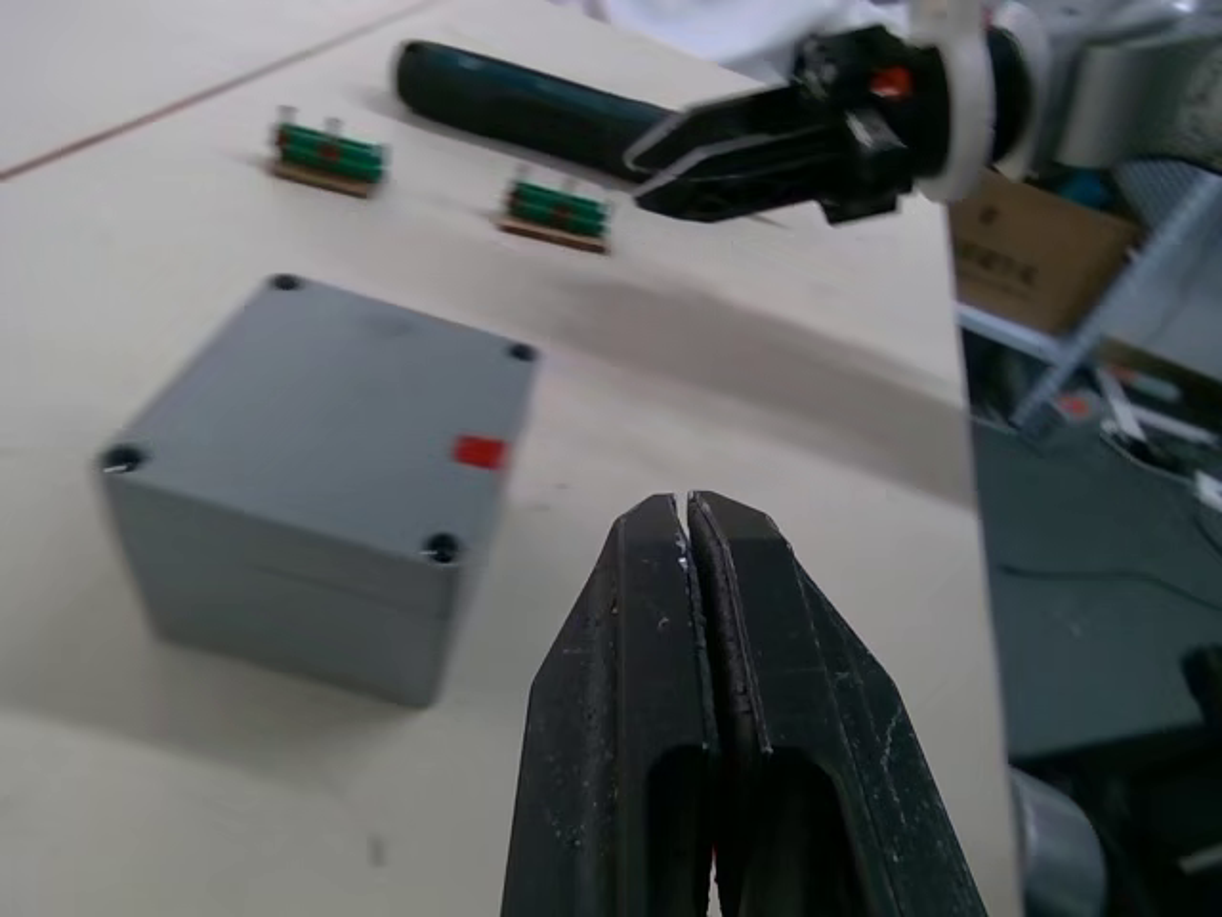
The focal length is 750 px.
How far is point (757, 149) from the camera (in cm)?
26.6
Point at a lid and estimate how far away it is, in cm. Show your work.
Position in the image: (342, 375)
Edges: (183, 373), (507, 459)
Size in the image = √((507 − 183)² + (459 − 373)²) = 335 px
Real size ≈ 7.1 cm
Depth = focal length × real size ÷ size in the image = 750 × 7.1 ÷ 335 = 15.9 cm
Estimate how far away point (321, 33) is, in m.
0.435
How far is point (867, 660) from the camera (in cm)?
6.8
